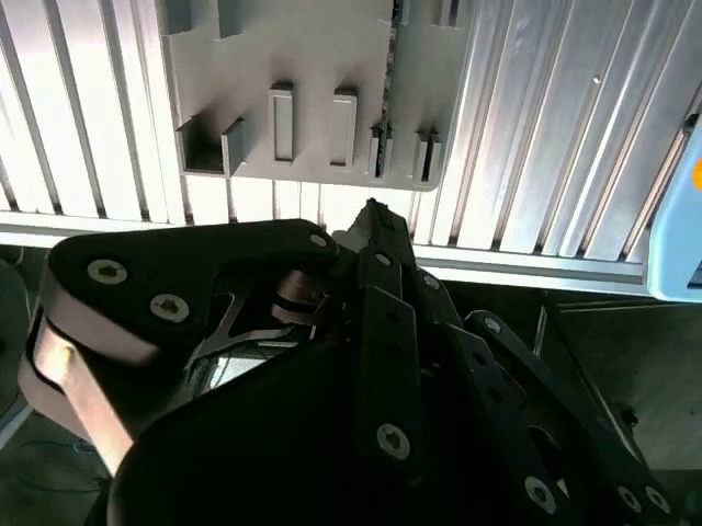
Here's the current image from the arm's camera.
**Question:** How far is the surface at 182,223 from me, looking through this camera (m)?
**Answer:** 0.395

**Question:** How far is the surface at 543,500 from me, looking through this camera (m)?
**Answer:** 0.067

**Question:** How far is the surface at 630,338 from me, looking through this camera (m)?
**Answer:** 1.304

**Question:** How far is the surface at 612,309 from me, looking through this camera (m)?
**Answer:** 1.249

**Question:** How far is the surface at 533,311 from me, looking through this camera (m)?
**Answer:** 1.463

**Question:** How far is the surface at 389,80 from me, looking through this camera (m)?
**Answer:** 0.312

